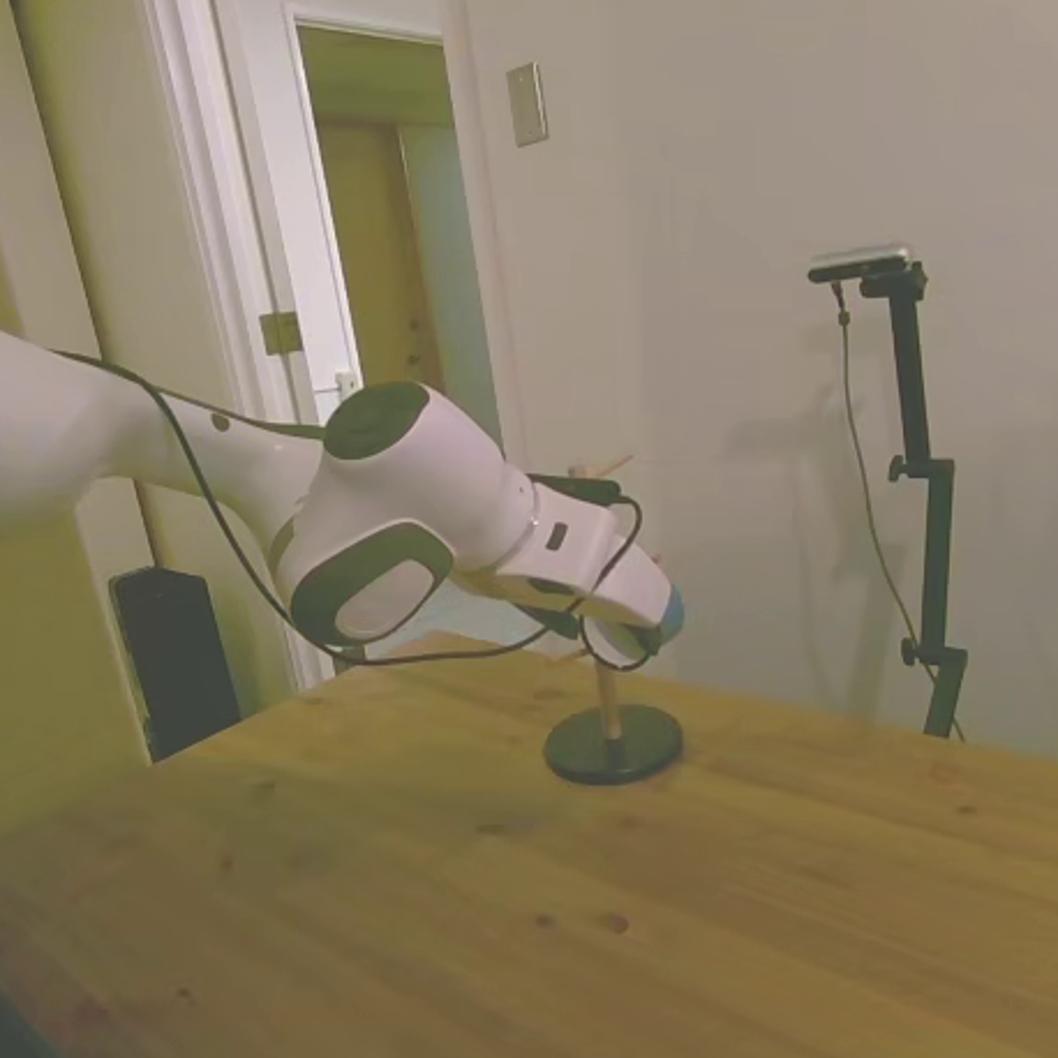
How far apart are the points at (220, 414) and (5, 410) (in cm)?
18.8
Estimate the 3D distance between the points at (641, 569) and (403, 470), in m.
0.19
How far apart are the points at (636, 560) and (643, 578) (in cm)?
1.5
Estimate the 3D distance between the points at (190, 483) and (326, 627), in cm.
14.0
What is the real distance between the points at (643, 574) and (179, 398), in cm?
33.1
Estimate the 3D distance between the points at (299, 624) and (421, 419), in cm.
15.6
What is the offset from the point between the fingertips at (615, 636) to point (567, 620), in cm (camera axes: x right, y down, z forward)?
-4.3, -1.4, 0.7
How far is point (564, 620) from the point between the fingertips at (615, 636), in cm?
4.8
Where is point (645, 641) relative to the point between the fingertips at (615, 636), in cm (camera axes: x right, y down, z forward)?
2.2, -0.4, -6.2
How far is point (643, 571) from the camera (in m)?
0.65
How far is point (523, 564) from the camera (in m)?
0.63
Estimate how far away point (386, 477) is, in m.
0.55
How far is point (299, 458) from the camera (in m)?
0.63
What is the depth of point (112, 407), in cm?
49.3
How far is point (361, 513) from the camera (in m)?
0.56
